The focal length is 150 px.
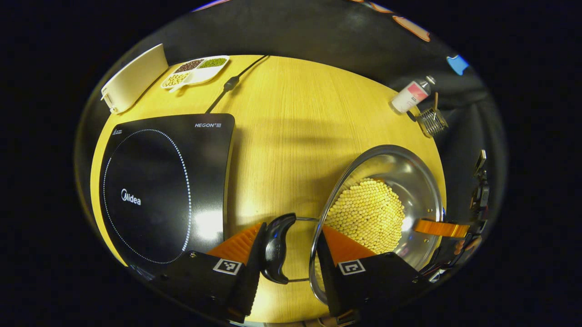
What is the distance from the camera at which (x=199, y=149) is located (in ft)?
0.431

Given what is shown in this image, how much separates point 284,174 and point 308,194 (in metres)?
0.045

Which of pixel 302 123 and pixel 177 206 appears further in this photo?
pixel 302 123

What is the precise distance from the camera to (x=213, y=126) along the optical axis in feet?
0.463

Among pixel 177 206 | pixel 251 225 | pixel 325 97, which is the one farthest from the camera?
pixel 325 97

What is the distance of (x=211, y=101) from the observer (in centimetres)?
20.4

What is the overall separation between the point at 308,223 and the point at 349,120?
0.220 metres

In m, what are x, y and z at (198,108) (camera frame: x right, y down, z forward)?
(-0.164, -0.117, 0.195)

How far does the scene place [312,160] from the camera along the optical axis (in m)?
0.207

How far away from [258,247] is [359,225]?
140 mm

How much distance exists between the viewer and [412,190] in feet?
0.605

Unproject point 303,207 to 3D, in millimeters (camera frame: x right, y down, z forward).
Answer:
(15, 60, 183)

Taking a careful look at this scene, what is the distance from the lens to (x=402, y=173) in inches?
7.18

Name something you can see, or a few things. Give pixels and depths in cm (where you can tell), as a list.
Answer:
- induction cooktop (163, 186)
- wood tabletop (291, 118): 22.2 cm

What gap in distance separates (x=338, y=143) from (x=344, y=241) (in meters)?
0.174

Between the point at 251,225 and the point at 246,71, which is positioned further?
the point at 246,71

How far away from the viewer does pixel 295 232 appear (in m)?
0.170

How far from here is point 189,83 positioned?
0.645ft
